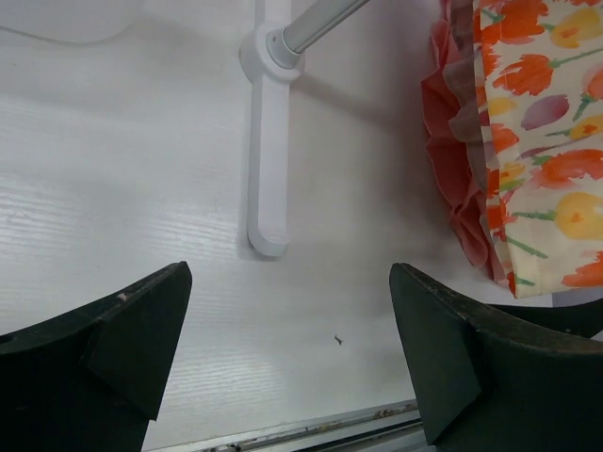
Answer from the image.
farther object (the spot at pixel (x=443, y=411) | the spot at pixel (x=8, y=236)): The spot at pixel (x=8, y=236).
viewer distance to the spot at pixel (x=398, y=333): 16.3 in.
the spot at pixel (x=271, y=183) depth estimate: 12.6 in.
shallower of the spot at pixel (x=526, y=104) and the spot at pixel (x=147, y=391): The spot at pixel (x=147, y=391).
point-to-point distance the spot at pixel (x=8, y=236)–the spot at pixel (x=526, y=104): 13.5 in.
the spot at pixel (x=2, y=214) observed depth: 8.7 in.
